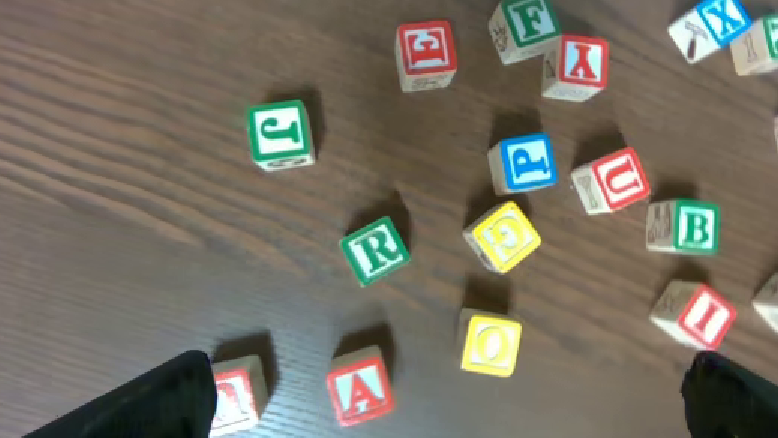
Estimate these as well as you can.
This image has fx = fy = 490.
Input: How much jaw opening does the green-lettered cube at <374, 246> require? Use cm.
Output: Somewhere near 2.8 centimeters.
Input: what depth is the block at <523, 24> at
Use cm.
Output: Close to 28.3 centimeters.
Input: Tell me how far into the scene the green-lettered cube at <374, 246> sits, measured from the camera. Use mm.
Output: Maybe 261 millimeters.
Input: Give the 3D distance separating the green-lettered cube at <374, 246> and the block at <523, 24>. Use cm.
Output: About 15.4 centimeters, straight-line.
